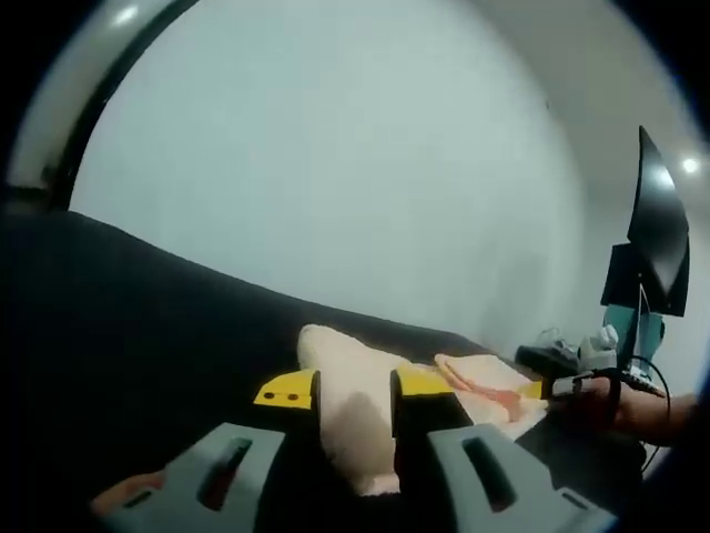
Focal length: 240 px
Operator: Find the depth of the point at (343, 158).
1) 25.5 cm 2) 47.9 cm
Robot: 2
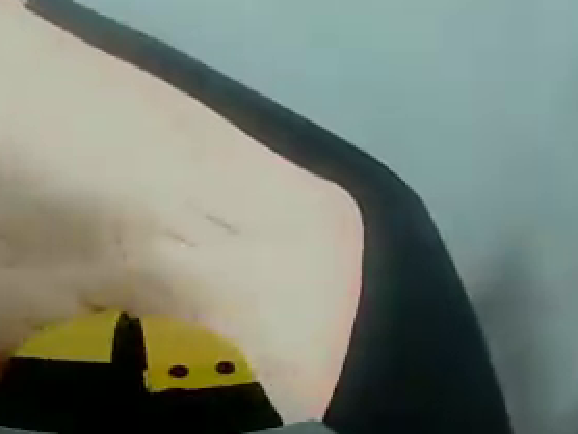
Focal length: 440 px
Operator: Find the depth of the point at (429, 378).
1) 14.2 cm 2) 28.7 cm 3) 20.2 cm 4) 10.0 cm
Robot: 3
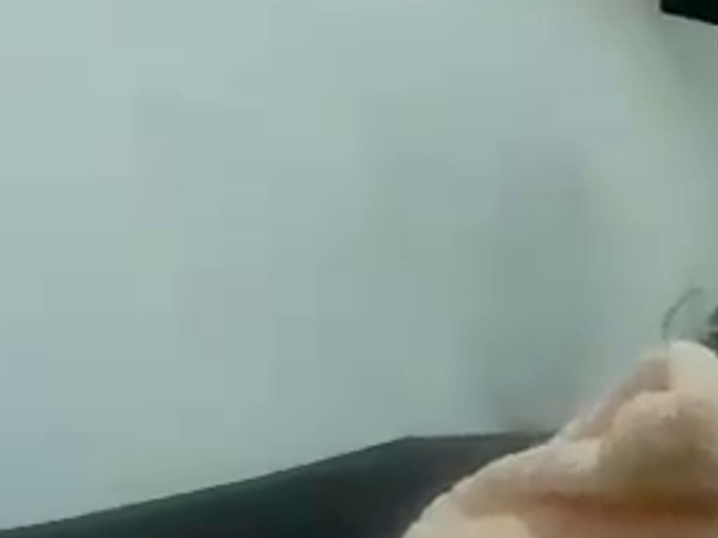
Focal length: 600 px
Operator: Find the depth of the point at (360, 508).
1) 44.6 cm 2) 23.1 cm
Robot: 1
